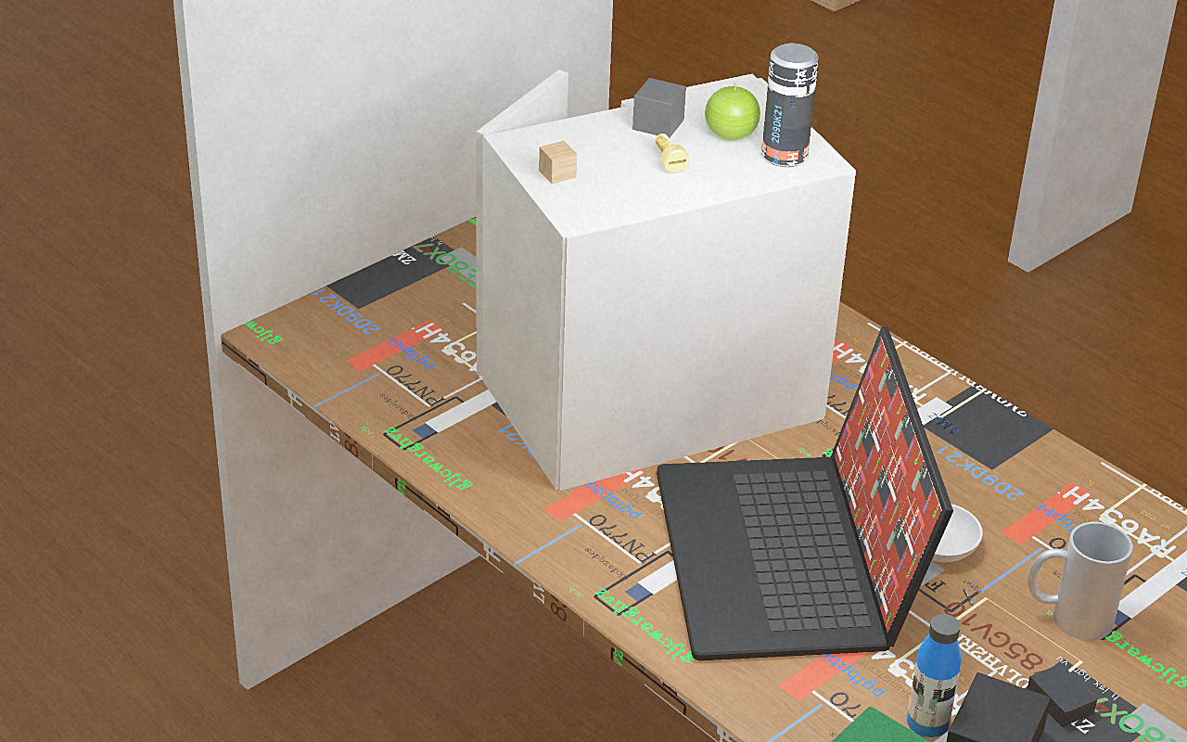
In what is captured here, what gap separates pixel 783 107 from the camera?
7.805ft

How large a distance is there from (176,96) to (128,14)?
38.8 cm

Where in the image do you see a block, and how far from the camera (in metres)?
[658, 108], 2.452 metres

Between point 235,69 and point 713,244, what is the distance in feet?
2.03

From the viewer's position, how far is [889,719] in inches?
86.49

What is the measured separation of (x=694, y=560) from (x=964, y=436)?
0.42 meters

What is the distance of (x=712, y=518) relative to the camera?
2.47 meters

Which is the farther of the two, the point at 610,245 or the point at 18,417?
the point at 18,417

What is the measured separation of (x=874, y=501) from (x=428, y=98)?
0.83 m

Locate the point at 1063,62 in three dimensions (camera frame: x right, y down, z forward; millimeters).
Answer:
(827, -543, 3771)

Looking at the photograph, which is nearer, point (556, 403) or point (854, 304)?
point (556, 403)

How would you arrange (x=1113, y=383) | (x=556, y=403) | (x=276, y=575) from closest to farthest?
(x=556, y=403)
(x=276, y=575)
(x=1113, y=383)

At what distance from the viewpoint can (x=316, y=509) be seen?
303.6 centimetres

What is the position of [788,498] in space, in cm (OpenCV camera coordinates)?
(22.8, 14.9, 249.8)

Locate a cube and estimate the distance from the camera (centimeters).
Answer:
[557,162], 237.2 centimeters

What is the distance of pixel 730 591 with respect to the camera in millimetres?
2371

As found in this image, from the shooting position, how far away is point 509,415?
2613mm

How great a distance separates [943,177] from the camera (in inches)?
169.35

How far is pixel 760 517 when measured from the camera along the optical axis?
2.47 meters
